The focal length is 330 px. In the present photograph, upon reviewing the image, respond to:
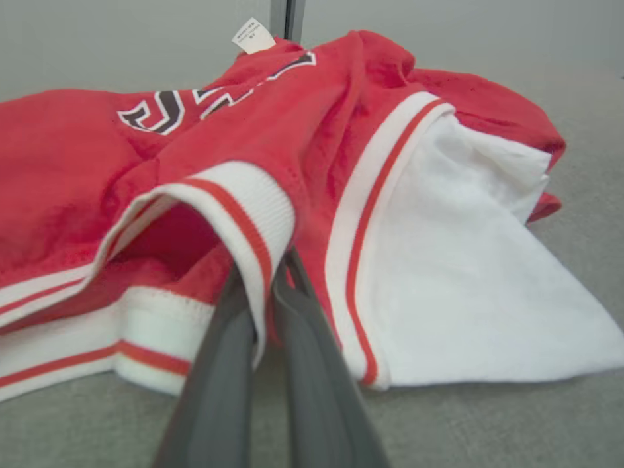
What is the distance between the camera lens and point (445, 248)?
14.6 cm

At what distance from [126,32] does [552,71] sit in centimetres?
62.2

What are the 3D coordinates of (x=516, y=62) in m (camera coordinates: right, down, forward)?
(0.253, -0.213, 0.417)

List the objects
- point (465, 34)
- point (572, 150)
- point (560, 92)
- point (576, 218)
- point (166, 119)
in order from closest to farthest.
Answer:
point (166, 119)
point (576, 218)
point (572, 150)
point (560, 92)
point (465, 34)

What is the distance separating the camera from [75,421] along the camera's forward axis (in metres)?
0.099

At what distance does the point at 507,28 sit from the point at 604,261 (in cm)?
77.2

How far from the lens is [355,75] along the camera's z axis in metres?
0.168

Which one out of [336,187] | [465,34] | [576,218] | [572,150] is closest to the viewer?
[336,187]

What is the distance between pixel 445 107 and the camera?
161mm

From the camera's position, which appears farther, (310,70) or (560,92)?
(560,92)

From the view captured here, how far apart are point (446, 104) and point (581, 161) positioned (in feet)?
0.503

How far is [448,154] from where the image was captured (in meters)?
0.163

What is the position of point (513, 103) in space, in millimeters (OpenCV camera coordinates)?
(117, -76, 196)

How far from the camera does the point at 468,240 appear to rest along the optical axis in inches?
5.91

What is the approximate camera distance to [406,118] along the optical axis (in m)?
0.158

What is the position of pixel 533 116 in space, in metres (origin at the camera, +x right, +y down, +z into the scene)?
(0.124, -0.066, 0.192)

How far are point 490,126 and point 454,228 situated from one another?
0.072m

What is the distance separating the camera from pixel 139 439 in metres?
0.100

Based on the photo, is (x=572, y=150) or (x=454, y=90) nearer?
(x=454, y=90)

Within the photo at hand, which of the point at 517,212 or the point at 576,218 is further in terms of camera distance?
the point at 576,218

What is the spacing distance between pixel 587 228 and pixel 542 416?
0.123 m

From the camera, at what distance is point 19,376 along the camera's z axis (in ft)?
0.316

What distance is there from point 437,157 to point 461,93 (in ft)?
0.242
